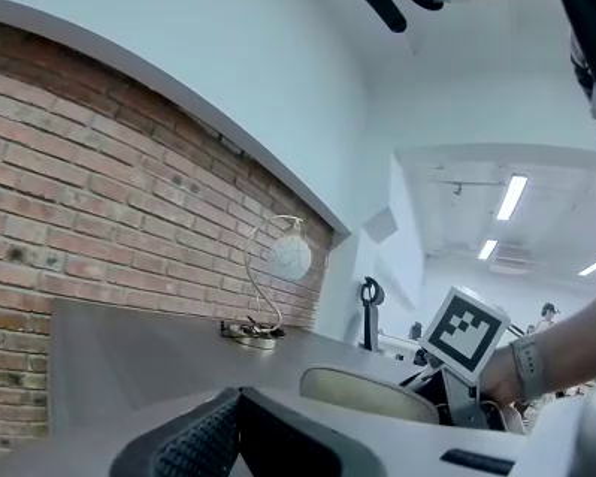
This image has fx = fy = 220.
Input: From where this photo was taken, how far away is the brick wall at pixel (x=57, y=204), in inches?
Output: It's about 14.6 in away.
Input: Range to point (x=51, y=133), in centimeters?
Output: Approximately 35.0 cm.
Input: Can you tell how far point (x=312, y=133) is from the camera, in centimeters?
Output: 115.0 cm from the camera.
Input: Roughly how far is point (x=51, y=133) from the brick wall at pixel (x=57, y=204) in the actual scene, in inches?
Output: Estimated: 7.8 in.
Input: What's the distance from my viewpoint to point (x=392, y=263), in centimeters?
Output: Close to 284.4 cm.
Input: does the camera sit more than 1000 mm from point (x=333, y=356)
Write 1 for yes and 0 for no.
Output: 0
